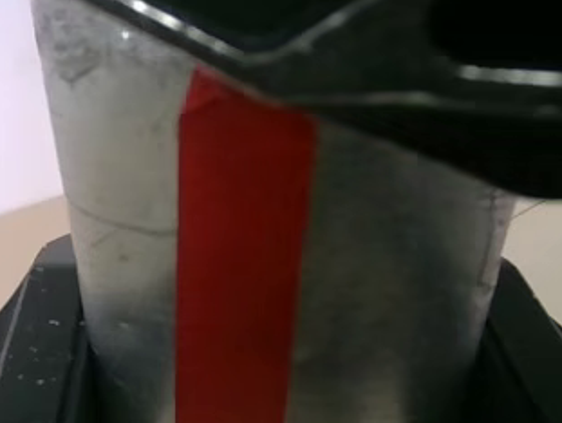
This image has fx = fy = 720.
What's the distance from my viewpoint to the red-striped jar at <241, 366> in inches? Digits only.

2.4

For the log: distance between the surface at <215, 357> and the red-striped jar at <241, 366> in inches? Digits only.

0.1

In this picture, how far from the camera is the surface at <215, 357> in inches? Digits only.

2.4

